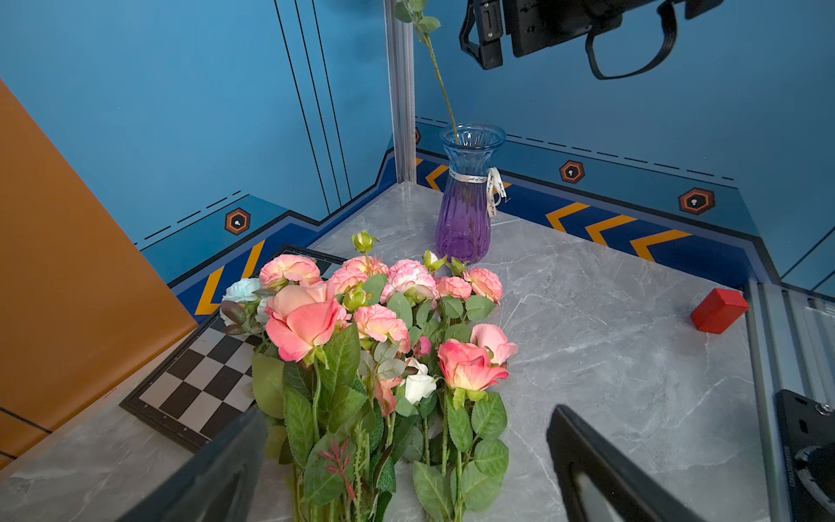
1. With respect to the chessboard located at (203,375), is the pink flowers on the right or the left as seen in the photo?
right
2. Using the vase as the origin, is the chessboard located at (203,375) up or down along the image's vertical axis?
down
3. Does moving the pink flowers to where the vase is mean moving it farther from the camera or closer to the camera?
farther
